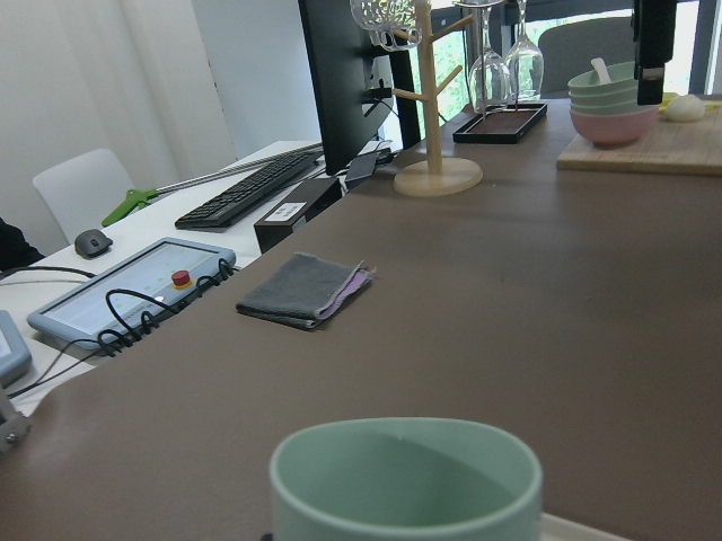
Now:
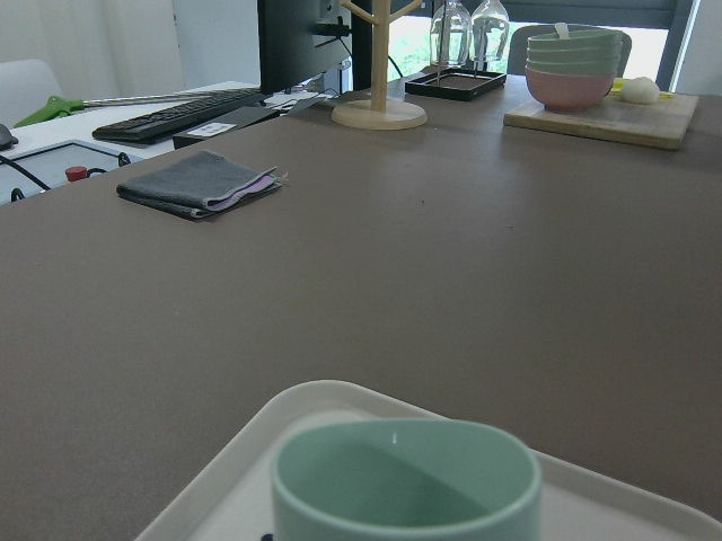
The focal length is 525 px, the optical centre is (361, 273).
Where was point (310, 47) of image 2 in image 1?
[361, 117]
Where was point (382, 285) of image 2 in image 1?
[490, 381]
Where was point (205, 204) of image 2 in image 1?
[317, 315]
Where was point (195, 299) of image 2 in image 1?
[337, 416]
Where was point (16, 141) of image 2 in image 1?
[111, 242]
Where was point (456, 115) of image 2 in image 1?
[508, 164]
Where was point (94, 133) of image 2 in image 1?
[176, 223]
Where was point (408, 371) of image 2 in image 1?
hidden
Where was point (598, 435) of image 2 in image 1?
[709, 518]
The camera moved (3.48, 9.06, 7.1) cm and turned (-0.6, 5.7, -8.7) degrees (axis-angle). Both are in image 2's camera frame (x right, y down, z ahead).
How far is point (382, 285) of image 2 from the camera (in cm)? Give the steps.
In image 1: (490, 381)
Lens distortion: small
With the camera's turn undone = (490, 381) rotated by (0.6, -5.7, 8.7) degrees = (419, 387)
Shift in y = 387 − 285 = 102 px
Pixels from centre = 387 − 273 = 114 px
Depth = (focal length × move down − pixels from centre × move ahead) / shift = (525 × 9.06 − 114 × 7.1) / 102 = (4756.5 − 809.4) / 102 = 3947.1 / 102 = 38.7 cm
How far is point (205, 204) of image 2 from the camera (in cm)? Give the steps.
In image 1: (317, 315)
Lens distortion: small
With the camera's turn undone = (317, 315) rotated by (0.6, -5.7, 8.7) degrees = (258, 299)
Shift in y = 299 − 204 = 95 px
Pixels from centre = 299 − 273 = 26 px
Depth = (focal length × move down − pixels from centre × move ahead) / shift = (525 × 9.06 − 26 × 7.1) / 95 = (4756.5 − 184.6) / 95 = 4571.9 / 95 = 48.1 cm
